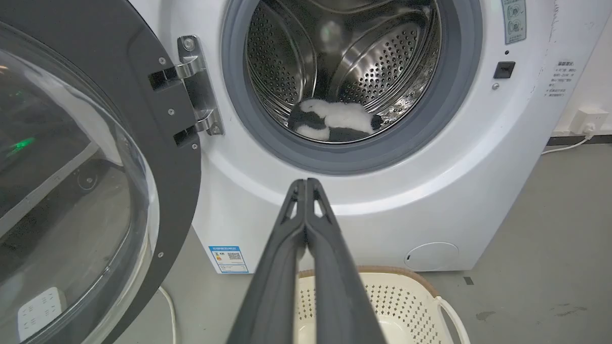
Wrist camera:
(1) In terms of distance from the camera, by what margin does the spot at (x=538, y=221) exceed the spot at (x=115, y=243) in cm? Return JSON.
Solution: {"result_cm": 40.1}
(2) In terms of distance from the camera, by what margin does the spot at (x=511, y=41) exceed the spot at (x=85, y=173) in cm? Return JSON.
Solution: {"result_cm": 5.4}
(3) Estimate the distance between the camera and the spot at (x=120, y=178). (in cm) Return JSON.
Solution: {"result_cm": 26.3}
